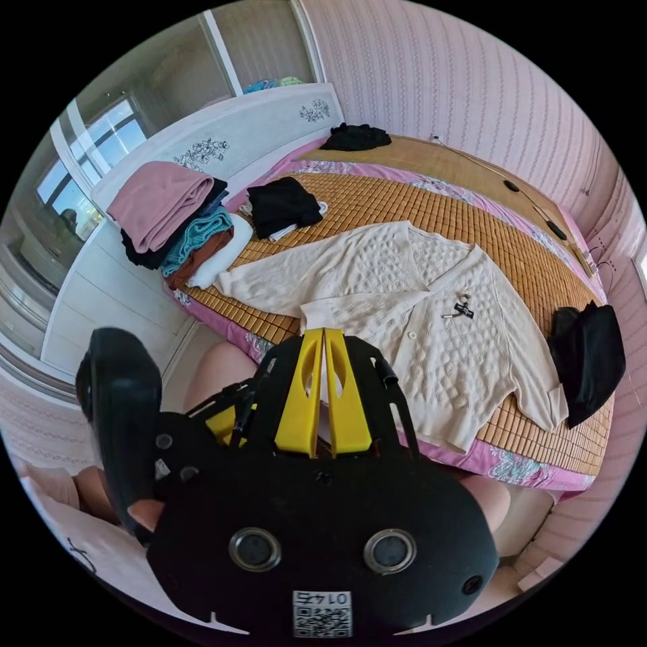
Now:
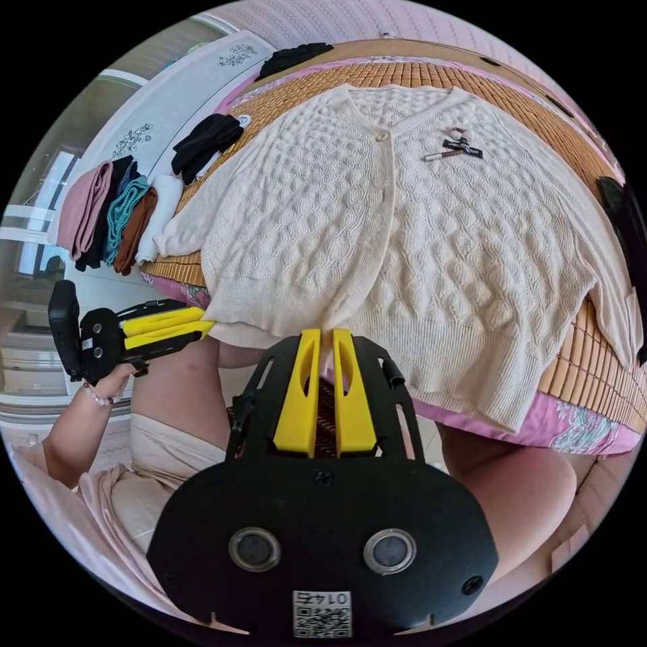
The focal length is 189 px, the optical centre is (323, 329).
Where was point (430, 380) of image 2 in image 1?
[427, 429]
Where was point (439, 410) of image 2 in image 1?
[427, 445]
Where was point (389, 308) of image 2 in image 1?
[415, 394]
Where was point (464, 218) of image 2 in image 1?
[453, 355]
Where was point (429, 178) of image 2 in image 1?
[442, 330]
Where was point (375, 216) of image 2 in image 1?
[415, 348]
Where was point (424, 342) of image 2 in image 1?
[426, 411]
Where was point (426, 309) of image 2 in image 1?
[430, 397]
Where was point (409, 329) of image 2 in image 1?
[421, 405]
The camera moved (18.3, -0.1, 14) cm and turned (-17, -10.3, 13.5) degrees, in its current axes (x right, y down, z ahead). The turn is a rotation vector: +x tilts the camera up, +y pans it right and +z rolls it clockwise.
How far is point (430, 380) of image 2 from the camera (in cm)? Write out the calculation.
Same point in image 1: (427, 429)
Lens distortion: too large to triangulate
Estimated depth ≈ 14.5 cm
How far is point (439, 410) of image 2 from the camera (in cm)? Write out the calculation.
Same point in image 1: (427, 445)
Lens distortion: too large to triangulate
Estimated depth ≈ 16.0 cm
